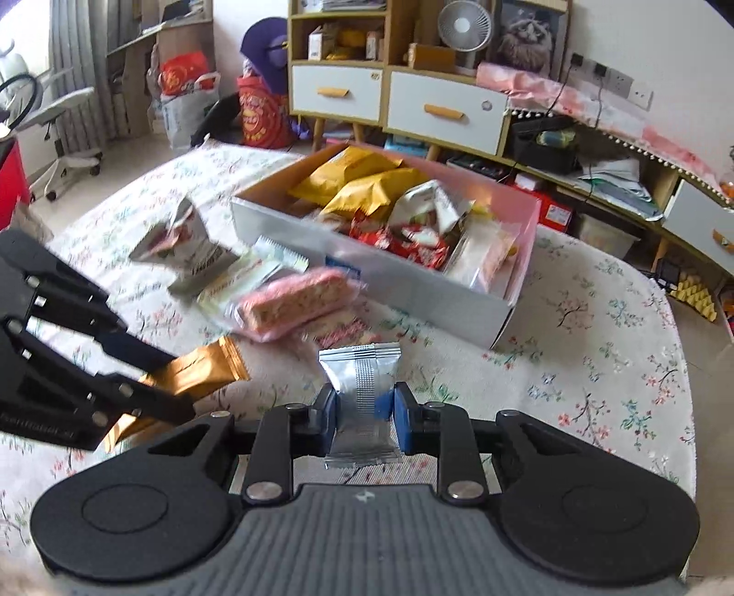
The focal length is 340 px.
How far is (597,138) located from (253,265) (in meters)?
1.002

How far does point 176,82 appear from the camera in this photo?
3.858ft

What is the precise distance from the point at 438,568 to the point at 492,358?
20.7cm

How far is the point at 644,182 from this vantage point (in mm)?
745

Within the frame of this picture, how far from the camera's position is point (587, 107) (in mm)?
667

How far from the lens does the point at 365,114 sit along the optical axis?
1.007m

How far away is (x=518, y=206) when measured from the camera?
339 mm

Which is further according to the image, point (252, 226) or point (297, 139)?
point (297, 139)

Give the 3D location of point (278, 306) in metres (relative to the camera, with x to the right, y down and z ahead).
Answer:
(-0.053, -0.003, 0.206)

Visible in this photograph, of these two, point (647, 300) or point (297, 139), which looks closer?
point (647, 300)

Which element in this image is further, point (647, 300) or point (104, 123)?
point (104, 123)

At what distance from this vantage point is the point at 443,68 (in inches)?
31.99

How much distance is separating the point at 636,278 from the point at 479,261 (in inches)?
9.85

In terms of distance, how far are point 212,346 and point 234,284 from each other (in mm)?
83

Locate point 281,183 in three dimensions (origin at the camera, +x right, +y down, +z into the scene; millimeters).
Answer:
(-85, -133, 329)

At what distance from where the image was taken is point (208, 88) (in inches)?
49.93

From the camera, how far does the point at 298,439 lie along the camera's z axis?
8.9cm

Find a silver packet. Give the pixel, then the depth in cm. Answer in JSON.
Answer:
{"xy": [360, 381], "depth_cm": 13.1}
